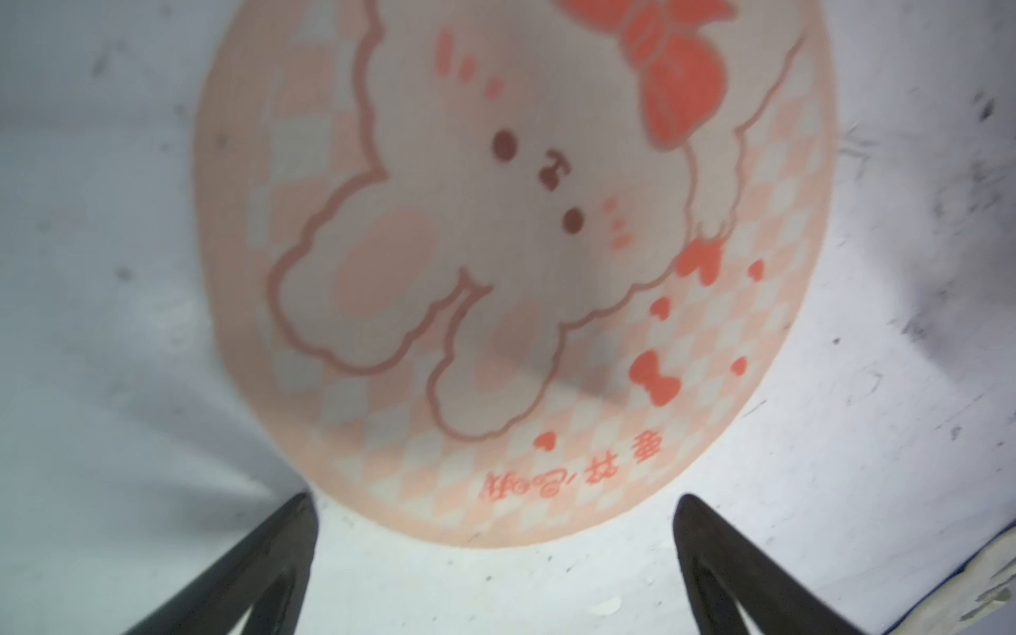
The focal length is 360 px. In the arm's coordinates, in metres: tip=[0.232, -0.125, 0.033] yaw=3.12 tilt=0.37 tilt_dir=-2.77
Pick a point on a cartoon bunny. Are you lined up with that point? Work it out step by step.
Cartoon bunny: pixel (552, 120)
Going straight down, the gripper lands at: (484, 469)
Error right in the picture ≈ 0.018 m
Error up in the picture ≈ 0.091 m
Picture right, in the arm's axes = (cos(yaw), sin(yaw)) = (cos(3.12), sin(3.12)) = (-1.000, 0.022)
Picture up, in the arm's axes = (-sin(yaw), cos(yaw)) = (-0.022, -1.000)
Move = error right * picture right + error up * picture up = 0.018 * (-1.000, 0.022) + 0.091 * (-0.022, -1.000) = (-0.020, -0.091) m
New position = tip + move = (0.232, -0.125) + (-0.020, -0.091) = (0.212, -0.216) m
Distance to move = sqrt((-0.020)^2 + (-0.091)^2) = 0.093 m
Lined up (within 0.02 m)? 0.093 >= 0.02, so no
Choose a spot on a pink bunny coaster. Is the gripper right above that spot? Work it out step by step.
Pink bunny coaster: pixel (513, 199)
Going straight down, the gripper lands at: (484, 469)
Error right in the picture ≈ 0.008 m
Error up in the picture ≈ 0.075 m
Picture right, in the arm's axes = (cos(yaw), sin(yaw)) = (cos(3.12), sin(3.12)) = (-1.000, 0.022)
Picture up, in the arm's axes = (-sin(yaw), cos(yaw)) = (-0.022, -1.000)
Move = error right * picture right + error up * picture up = 0.008 * (-1.000, 0.022) + 0.075 * (-0.022, -1.000) = (-0.010, -0.075) m
New position = tip + move = (0.232, -0.125) + (-0.010, -0.075) = (0.222, -0.200) m
Distance to move = sqrt((-0.010)^2 + (-0.075)^2) = 0.076 m
Lined up (within 0.02 m)? 0.076 >= 0.02, so no
